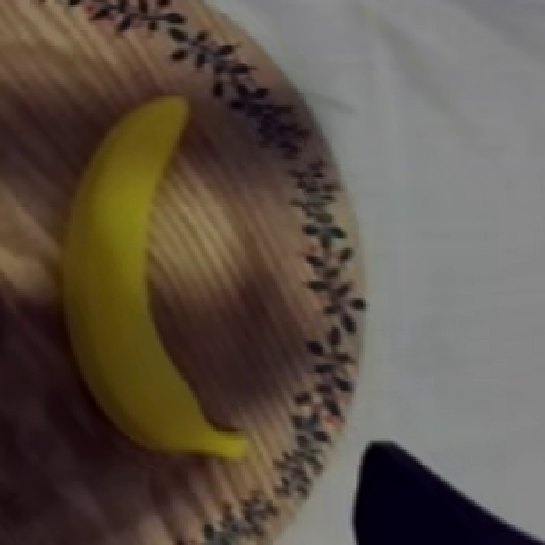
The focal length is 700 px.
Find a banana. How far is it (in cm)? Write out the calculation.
Position in the image: (143, 395)
Edge pixels: (112, 127), (168, 451)
Apparent size = √((168 - 112)² + (451 - 127)²) = 329 px
Physical size ≈ 12.8 cm
Distance = focal length × physical size / apparent size = 700 × 12.8 / 329 = 27.2 cm
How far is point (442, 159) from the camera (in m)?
0.313
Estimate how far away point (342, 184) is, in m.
0.291
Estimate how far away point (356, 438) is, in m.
0.306
